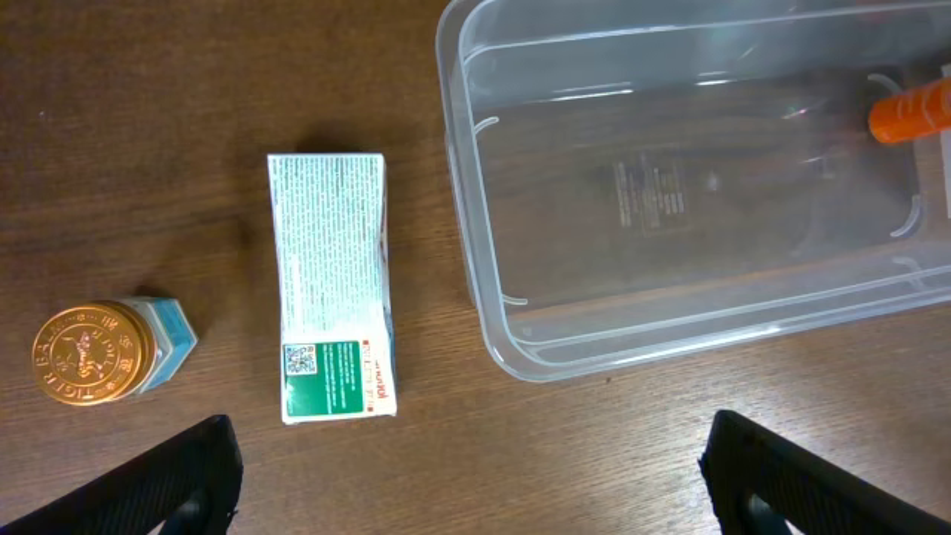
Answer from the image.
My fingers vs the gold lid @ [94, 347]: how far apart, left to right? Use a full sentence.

Seen from the wrist camera, the gold lid @ [94, 347] is offset from the fingertips by 14.4 cm left.

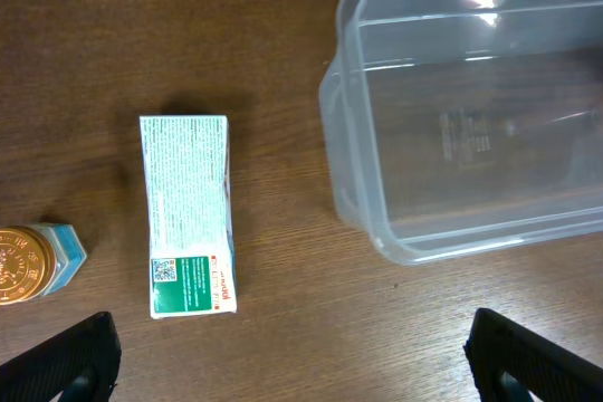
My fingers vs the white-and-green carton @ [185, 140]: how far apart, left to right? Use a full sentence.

Seen from the wrist camera, the white-and-green carton @ [185, 140] is offset from the fingertips by 6.5 cm left.

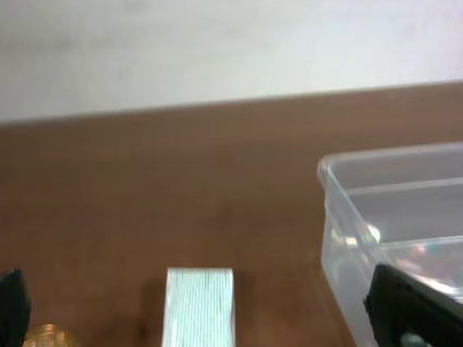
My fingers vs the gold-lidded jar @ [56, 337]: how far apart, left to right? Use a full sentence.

Seen from the wrist camera, the gold-lidded jar @ [56, 337] is offset from the fingertips by 8.5 cm left.

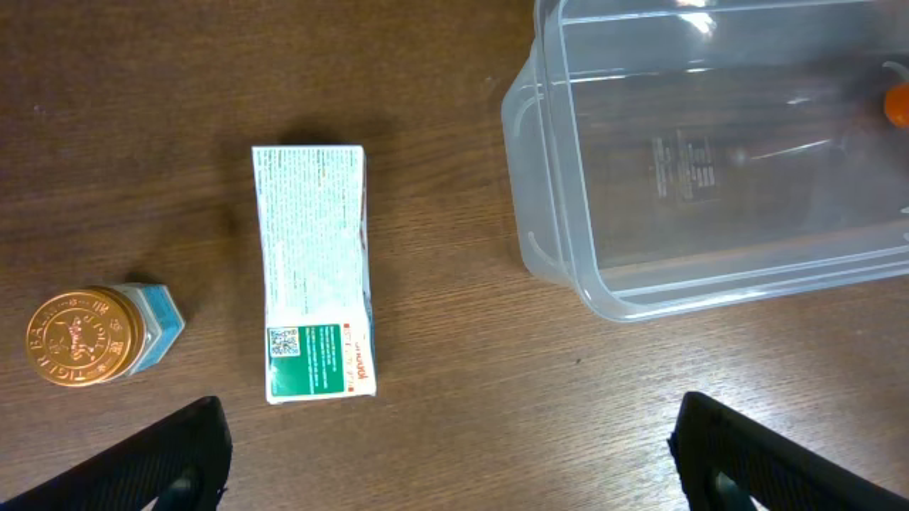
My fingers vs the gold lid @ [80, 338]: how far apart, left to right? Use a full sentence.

Seen from the wrist camera, the gold lid @ [80, 338] is offset from the fingertips by 14.6 cm left.

